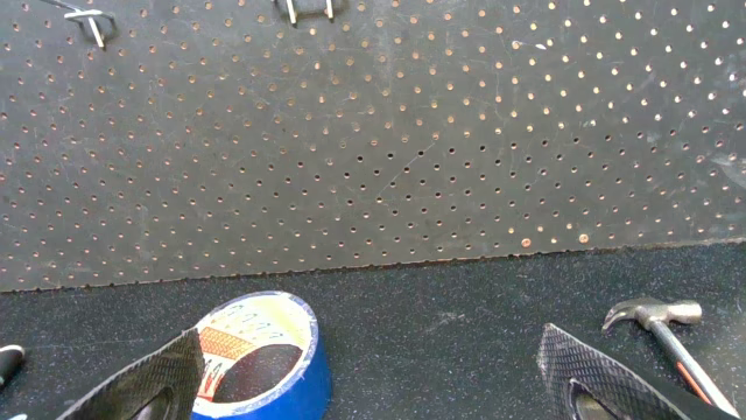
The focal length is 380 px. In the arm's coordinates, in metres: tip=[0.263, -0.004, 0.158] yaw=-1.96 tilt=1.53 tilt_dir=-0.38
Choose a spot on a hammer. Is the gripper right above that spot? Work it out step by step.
Hammer: at (660, 329)
Where the gripper would land: below the picture
Offset right in the picture ~ 0.177 m
Offset up in the picture ~ 0.111 m
Picture right, in the arm's axes = (cos(yaw), sin(yaw)) = (cos(-1.96), sin(-1.96)) = (-0.379, -0.925)
Picture up, in the arm's axes = (-sin(yaw), cos(yaw)) = (0.925, -0.379)
Move = offset right * picture right + offset up * picture up = 0.177 * (-0.379, -0.925) + 0.111 * (0.925, -0.379) = (0.036, -0.206) m
Target = tip + move = (0.263, -0.004) + (0.036, -0.206) = (0.299, -0.210) m
Distance to move = sqrt(0.036**2 + (-0.206)**2) = 0.209 m
Lined up (within 0.02 m)? 0.209 >= 0.02, so no
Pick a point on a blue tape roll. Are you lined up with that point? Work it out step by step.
Blue tape roll: at (258, 357)
Where the gripper would land: below the picture
Offset right in the picture ~ -0.100 m
Offset up in the picture ~ 0.116 m
Picture right, in the arm's axes = (cos(yaw), sin(yaw)) = (cos(-1.96), sin(-1.96)) = (-0.379, -0.925)
Picture up, in the arm's axes = (-sin(yaw), cos(yaw)) = (0.925, -0.379)
Move = offset right * picture right + offset up * picture up = -0.100 * (-0.379, -0.925) + 0.116 * (0.925, -0.379) = (0.145, 0.049) m
Target = tip + move = (0.263, -0.004) + (0.145, 0.049) = (0.408, 0.045) m
Distance to move = sqrt(0.145**2 + 0.049**2) = 0.153 m
Lined up (within 0.02 m)? 0.153 >= 0.02, so no
